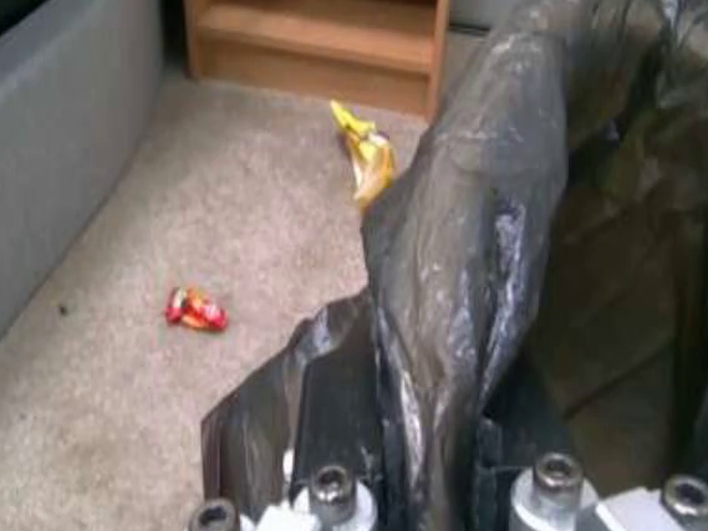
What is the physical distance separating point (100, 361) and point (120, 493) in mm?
123

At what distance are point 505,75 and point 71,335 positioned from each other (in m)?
0.534

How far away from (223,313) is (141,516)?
183 millimetres

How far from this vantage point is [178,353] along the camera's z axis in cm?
57.0

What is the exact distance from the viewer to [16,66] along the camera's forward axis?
0.535 metres

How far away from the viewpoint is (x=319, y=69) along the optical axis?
0.917 metres

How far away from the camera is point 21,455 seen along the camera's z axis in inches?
18.95

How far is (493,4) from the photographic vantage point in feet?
3.638

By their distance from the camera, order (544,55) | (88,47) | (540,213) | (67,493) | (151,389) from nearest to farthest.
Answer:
(540,213)
(544,55)
(67,493)
(151,389)
(88,47)

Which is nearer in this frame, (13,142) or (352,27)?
(13,142)

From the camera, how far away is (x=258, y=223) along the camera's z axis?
0.716 m

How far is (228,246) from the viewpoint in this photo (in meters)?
0.683

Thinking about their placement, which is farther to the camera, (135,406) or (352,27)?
(352,27)

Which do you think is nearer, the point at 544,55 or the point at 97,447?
the point at 544,55

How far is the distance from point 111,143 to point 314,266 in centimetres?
26.3

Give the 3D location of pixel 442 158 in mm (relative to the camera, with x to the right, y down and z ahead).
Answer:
(19, -17, 133)

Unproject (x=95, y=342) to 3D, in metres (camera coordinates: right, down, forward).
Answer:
(-0.244, 0.055, 0.572)

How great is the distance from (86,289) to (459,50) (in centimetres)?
73.2

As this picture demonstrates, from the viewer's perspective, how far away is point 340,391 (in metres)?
0.122

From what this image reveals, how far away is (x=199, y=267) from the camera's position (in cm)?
65.4

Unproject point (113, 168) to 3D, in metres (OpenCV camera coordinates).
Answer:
(-0.282, -0.084, 0.723)

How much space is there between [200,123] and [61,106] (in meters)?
0.269

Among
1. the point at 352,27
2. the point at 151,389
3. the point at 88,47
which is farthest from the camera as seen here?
the point at 352,27
